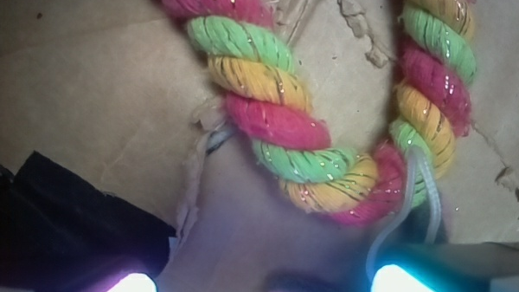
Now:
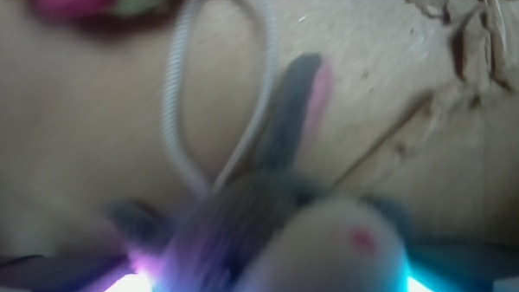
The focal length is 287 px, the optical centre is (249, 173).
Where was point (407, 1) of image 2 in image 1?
[518, 201]
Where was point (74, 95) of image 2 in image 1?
[295, 247]
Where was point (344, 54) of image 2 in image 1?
[479, 232]
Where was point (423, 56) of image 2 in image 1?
out of view
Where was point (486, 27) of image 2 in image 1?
out of view
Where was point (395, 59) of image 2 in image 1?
[507, 236]
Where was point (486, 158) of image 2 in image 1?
out of view
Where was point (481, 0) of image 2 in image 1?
out of view
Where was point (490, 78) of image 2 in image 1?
out of view
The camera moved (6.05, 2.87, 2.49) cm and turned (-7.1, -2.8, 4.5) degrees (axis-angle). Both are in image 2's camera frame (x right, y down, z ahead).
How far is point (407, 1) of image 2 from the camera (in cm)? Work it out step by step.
Match in image 1: (518, 201)
Lens distortion: too large to triangulate
Depth by eye ≈ 5.9 cm
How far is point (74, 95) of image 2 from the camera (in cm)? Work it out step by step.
Match in image 1: (295, 247)
Lens distortion: too large to triangulate
Depth by eye ≈ 6.5 cm
